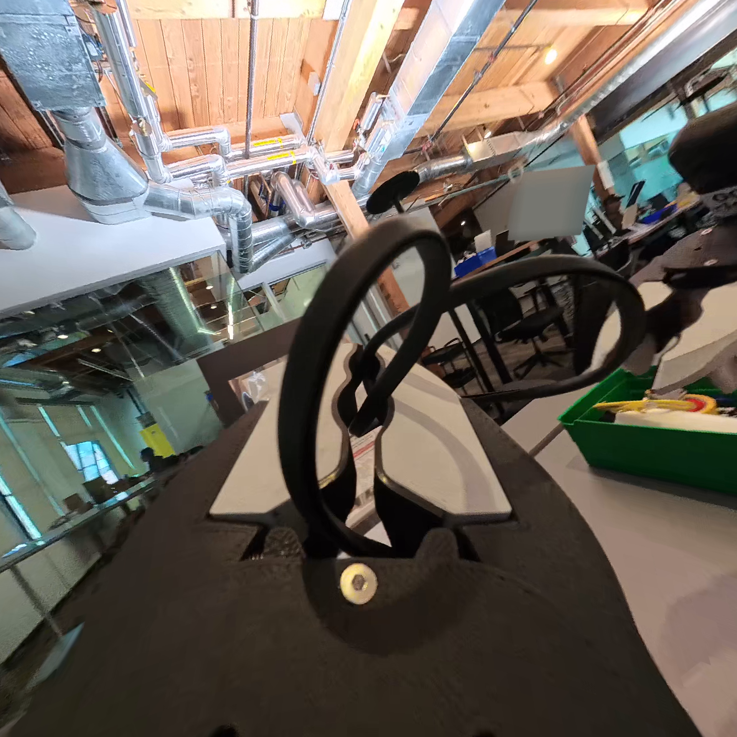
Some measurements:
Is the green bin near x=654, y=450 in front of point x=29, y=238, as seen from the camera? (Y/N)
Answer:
Y
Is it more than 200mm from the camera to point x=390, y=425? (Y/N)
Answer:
N
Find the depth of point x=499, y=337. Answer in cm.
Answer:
Approximately 304.4cm.
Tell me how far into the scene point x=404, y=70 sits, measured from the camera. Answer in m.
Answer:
Looks like 2.402m.
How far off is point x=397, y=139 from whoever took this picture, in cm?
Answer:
That's 286.6cm.
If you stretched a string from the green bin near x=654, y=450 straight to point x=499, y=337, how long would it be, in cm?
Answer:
Somewhere around 278.4cm.
